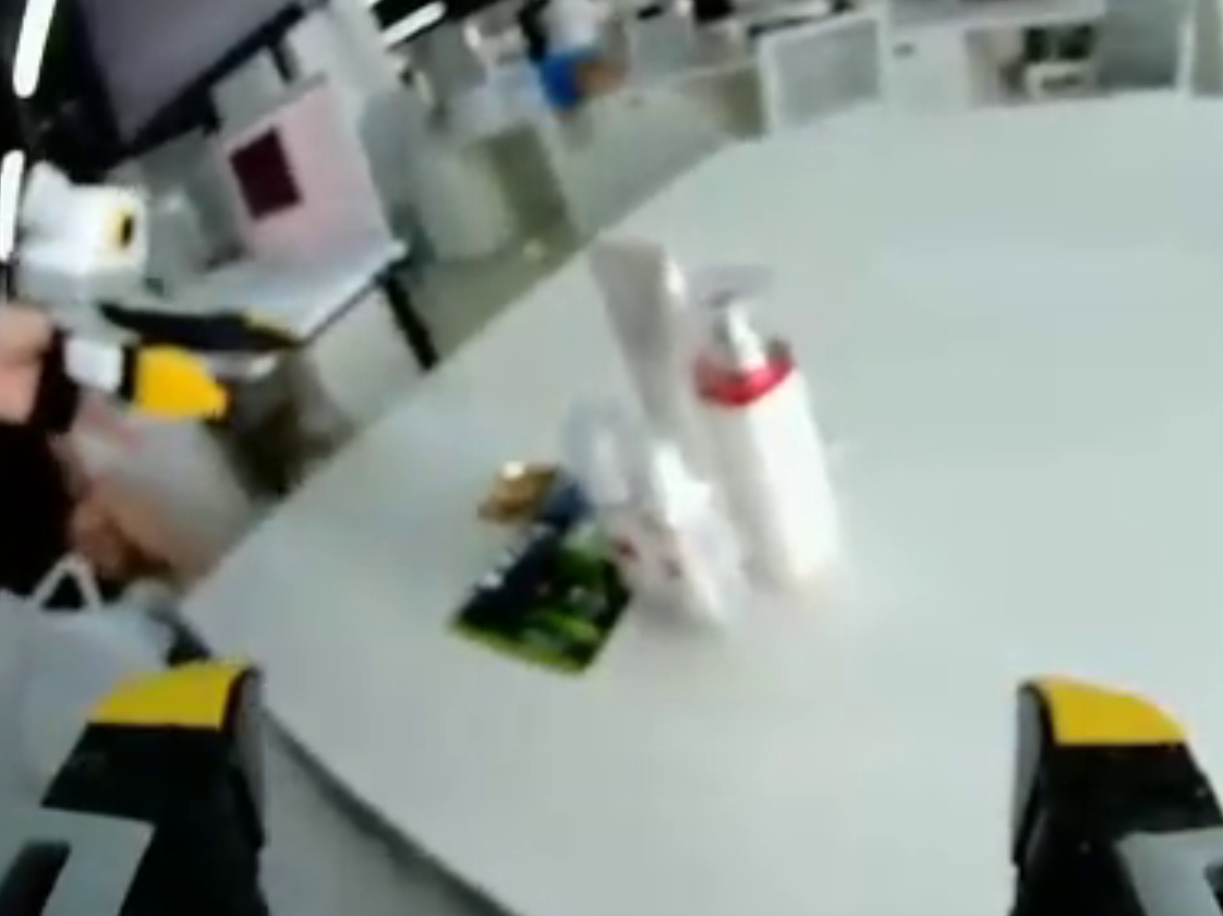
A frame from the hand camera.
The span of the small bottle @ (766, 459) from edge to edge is 4.9 cm.
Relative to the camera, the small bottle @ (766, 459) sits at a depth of 30.2 cm.
